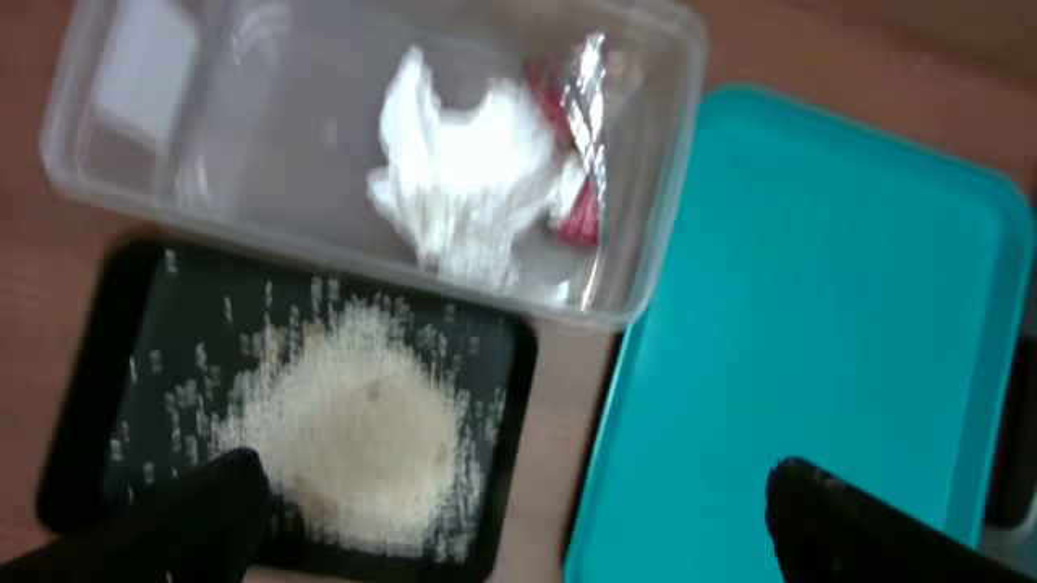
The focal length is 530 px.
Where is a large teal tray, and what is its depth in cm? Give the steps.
Location: (819, 342)
Opposite edges: (634, 328), (998, 416)
Apparent size = √((998 − 634)² + (416 − 328)²) = 374 px
Actual size ≈ 29.7 cm
Depth = focal length × actual size ÷ apparent size = 530 × 29.7 ÷ 374 = 42.1 cm
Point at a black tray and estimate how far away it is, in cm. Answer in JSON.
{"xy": [167, 282], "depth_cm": 34.9}
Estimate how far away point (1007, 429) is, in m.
0.41
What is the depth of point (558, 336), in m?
0.38
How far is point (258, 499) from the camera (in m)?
0.09
